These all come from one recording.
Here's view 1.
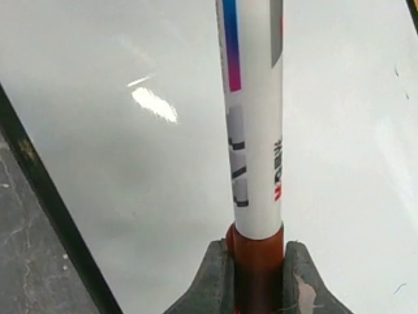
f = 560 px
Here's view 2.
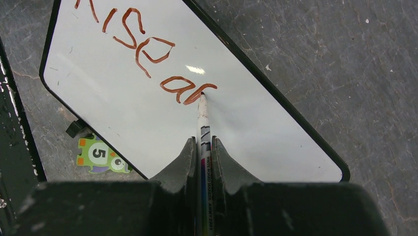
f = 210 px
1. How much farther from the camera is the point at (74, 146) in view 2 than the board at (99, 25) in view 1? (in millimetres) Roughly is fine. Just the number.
103
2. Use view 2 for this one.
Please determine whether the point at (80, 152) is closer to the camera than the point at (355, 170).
Yep
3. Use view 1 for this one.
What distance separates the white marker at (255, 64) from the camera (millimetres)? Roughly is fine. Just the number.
88
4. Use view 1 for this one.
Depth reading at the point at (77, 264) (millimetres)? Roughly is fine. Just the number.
178
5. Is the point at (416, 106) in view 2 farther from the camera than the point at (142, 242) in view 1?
Yep
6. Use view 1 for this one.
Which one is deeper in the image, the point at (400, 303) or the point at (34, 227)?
point at (34, 227)
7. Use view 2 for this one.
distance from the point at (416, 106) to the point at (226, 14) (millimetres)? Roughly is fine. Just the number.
380
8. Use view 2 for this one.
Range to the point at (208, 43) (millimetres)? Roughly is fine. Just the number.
162
